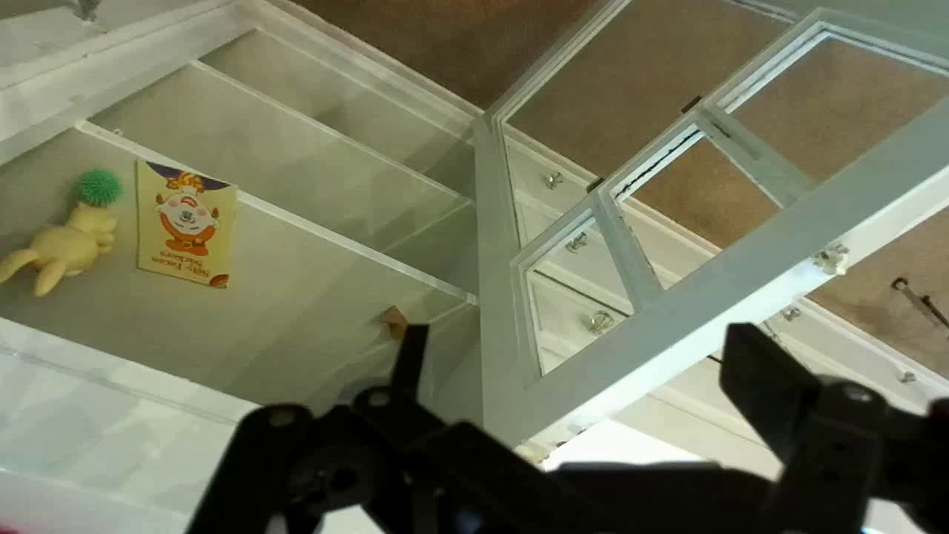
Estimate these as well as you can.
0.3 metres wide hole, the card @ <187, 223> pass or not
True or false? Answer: True
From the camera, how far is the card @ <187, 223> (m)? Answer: Roughly 0.632 metres from the viewpoint.
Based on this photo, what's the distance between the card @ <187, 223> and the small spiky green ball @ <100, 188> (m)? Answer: I get 0.090 metres.
